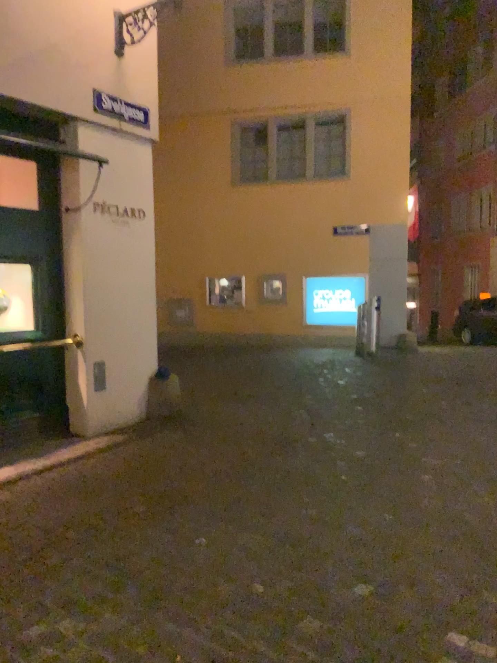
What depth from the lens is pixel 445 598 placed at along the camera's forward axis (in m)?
2.54

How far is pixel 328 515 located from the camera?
136 inches

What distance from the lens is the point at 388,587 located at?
2631 millimetres

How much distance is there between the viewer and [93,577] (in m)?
2.83

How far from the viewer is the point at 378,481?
4008 millimetres

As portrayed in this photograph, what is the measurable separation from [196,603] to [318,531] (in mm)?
963

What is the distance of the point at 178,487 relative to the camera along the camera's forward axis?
13.3 ft

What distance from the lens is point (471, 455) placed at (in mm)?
4488

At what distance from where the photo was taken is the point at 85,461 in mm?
4590

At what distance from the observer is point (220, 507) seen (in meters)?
3.65

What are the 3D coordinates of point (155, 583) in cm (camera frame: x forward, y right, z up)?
(275, -46, -129)

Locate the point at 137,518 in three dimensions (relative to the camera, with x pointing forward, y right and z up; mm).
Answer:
(3523, -703, -1234)

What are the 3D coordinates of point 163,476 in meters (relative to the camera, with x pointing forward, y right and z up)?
(4.26, -0.65, -1.17)

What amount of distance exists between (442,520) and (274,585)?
48.4 inches
